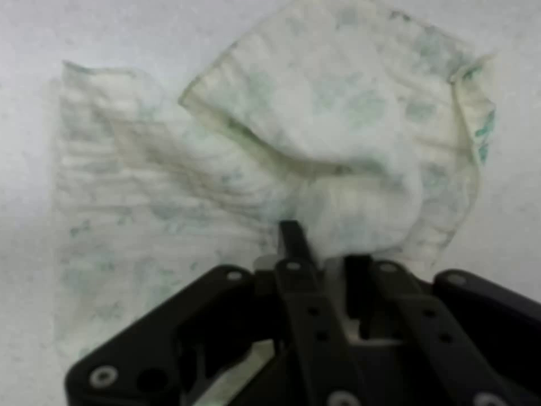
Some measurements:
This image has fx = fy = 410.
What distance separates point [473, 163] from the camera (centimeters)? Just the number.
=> 17.2
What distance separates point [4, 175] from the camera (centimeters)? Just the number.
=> 17.4
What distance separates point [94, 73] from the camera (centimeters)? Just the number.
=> 15.7
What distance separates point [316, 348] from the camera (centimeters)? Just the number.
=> 8.5
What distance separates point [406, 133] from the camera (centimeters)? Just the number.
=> 15.0
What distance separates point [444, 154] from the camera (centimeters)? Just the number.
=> 17.0
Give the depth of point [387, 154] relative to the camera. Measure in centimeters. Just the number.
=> 14.6
